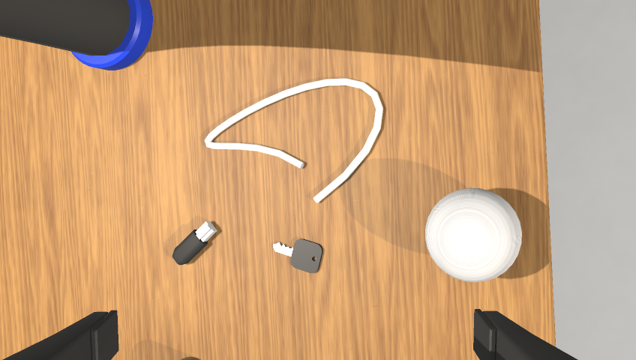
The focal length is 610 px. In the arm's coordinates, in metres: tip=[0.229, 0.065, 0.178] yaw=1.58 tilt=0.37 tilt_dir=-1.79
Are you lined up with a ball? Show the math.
Ball: at (473, 235)
Spot straight below the gripper: (453, 225)
Gap right in the picture: about 0.013 m
Gap up in the picture: about -0.005 m
Picture right, in the arm's axes = (cos(yaw), sin(yaw)) = (cos(1.58), sin(1.58)) = (-0.009, 1.000)
Picture up, in the arm's axes = (-sin(yaw), cos(yaw)) = (-1.000, -0.009)
Move = gap right * picture right + gap up * picture up = 0.013 * (-0.009, 1.000) + (-0.005) * (-1.000, -0.009) = (0.005, 0.013) m
Target = tip + move = (0.229, 0.065) + (0.005, 0.013) = (0.234, 0.078) m
Length of the move = sqrt(0.005^2 + 0.013^2) = 0.014 m
Lined up (within 0.02 m)? 0.014 < 0.02, so yes
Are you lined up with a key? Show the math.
Key: at (302, 254)
Spot straight below the gripper: (453, 225)
Gap right in the picture: about -0.134 m
Gap up in the picture: about -0.035 m
Picture right, in the arm's axes = (cos(yaw), sin(yaw)) = (cos(1.58), sin(1.58)) = (-0.009, 1.000)
Picture up, in the arm's axes = (-sin(yaw), cos(yaw)) = (-1.000, -0.009)
Move = gap right * picture right + gap up * picture up = -0.134 * (-0.009, 1.000) + (-0.035) * (-1.000, -0.009) = (0.036, -0.134) m
Target = tip + move = (0.229, 0.065) + (0.036, -0.134) = (0.265, -0.069) m
Length of the move = sqrt(0.036^2 + (-0.134)^2) = 0.139 m
Lined up (within 0.02 m)? 0.139 >= 0.02, so no
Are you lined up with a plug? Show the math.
Plug: at (193, 244)
Spot straight below the gripper: (453, 225)
Gap right in the picture: about -0.235 m
Gap up in the picture: about -0.029 m
Picture right, in the arm's axes = (cos(yaw), sin(yaw)) = (cos(1.58), sin(1.58)) = (-0.009, 1.000)
Picture up, in the arm's axes = (-sin(yaw), cos(yaw)) = (-1.000, -0.009)
Move = gap right * picture right + gap up * picture up = -0.235 * (-0.009, 1.000) + (-0.029) * (-1.000, -0.009) = (0.031, -0.235) m
Target = tip + move = (0.229, 0.065) + (0.031, -0.235) = (0.260, -0.170) m
Length of the move = sqrt(0.031^2 + (-0.235)^2) = 0.237 m
Lined up (within 0.02 m)? 0.237 >= 0.02, so no
